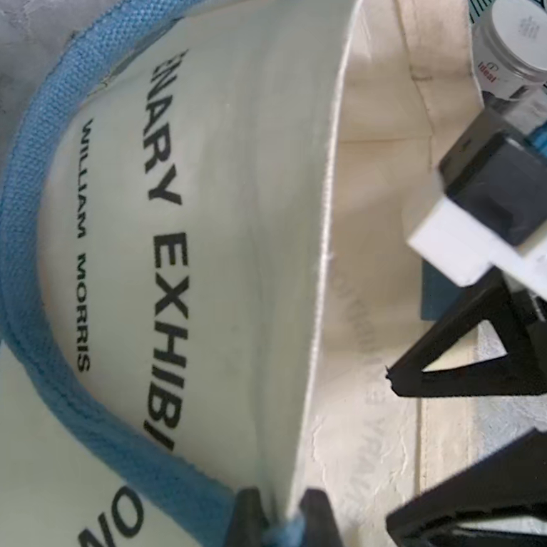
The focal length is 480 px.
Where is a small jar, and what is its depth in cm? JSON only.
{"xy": [519, 39], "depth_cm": 42.7}
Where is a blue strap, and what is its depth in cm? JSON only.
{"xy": [120, 24], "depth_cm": 17.4}
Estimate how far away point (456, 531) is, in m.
0.183
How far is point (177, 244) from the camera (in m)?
0.128
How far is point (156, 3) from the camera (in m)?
0.171
